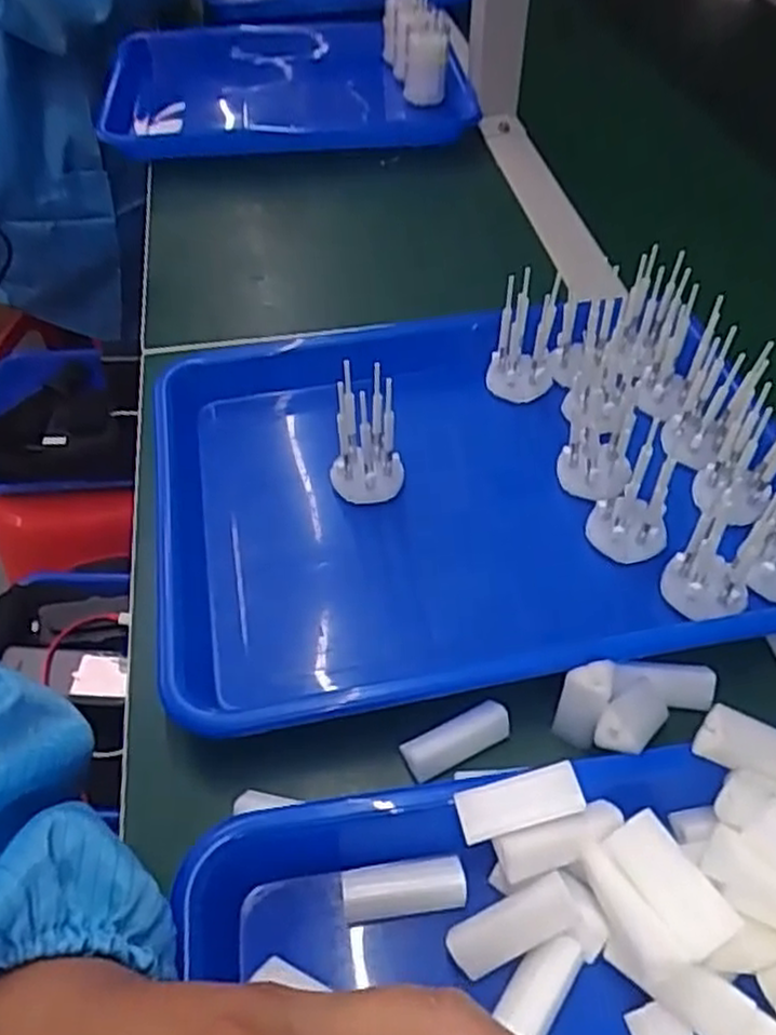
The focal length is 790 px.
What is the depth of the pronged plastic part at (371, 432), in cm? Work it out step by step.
Endpoints: (377, 362), (364, 505)
True size ≈ 7.4 cm
Size in the image = √((377 − 364)² + (505 − 362)²) = 144 px
Depth = focal length × true size ÷ size in the image = 790 × 7.4 ÷ 144 = 40.6 cm
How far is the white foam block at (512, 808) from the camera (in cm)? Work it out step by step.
Endpoints: (459, 821), (579, 785)
True size ≈ 4.6 cm
Size in the image = √((579 − 459)² + (821 − 785)²) = 125 px
Depth = focal length × true size ÷ size in the image = 790 × 4.6 ÷ 125 = 29.1 cm
